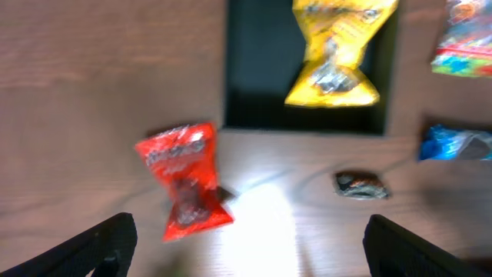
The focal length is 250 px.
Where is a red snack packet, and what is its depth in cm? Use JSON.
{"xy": [177, 152], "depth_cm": 36.1}
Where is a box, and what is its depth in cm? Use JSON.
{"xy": [265, 39], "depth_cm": 35.1}
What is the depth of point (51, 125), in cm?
38.7
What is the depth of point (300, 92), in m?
0.330
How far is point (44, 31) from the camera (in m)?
0.365
